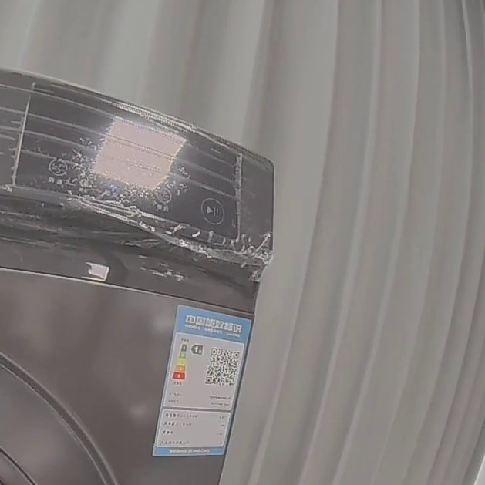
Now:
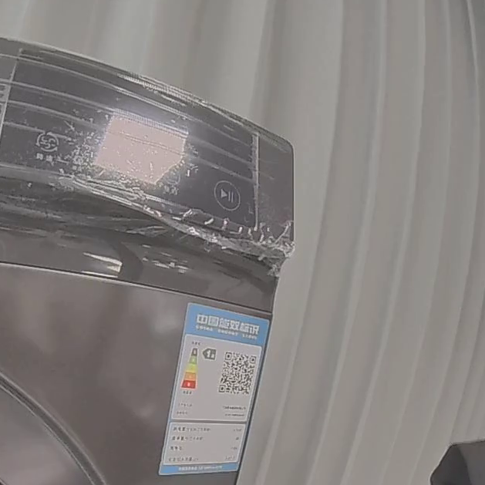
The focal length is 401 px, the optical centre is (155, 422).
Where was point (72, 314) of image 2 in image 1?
[78, 314]
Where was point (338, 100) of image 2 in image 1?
[331, 108]
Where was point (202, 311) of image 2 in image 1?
[190, 312]
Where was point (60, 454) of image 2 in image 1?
[65, 434]
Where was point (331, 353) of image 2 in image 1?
[323, 353]
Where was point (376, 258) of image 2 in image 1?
[368, 261]
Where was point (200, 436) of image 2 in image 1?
[189, 422]
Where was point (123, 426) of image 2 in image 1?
[119, 415]
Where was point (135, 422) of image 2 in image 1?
[131, 409]
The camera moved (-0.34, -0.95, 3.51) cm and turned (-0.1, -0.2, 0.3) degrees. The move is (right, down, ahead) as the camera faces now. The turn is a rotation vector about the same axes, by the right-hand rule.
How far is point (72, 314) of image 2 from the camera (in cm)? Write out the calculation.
Same point in image 1: (78, 314)
Lens distortion: small
Without the rotation = (78, 314) rotated by (0.1, 0.2, -0.3) degrees = (79, 314)
Disparity in x = 79 − 72 = 7 px, too small to triangulate
Depth ≈ 20.2 cm
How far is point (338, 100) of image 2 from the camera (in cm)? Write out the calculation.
Same point in image 1: (331, 108)
Lens distortion: too large to triangulate
Depth ≈ 71.0 cm
